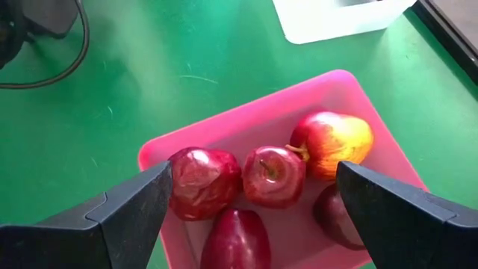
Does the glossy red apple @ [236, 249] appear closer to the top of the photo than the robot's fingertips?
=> No
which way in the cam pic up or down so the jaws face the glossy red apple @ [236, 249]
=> Down
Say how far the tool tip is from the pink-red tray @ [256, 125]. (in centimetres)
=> Approximately 20.6 cm
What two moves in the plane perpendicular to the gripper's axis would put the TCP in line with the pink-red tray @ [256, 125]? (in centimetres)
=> 1.2 cm to the right, 4.4 cm down
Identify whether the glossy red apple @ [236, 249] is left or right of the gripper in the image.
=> Left
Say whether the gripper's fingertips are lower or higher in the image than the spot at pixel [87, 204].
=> Higher
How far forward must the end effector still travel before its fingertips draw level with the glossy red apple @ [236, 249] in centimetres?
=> Approximately 7.8 cm
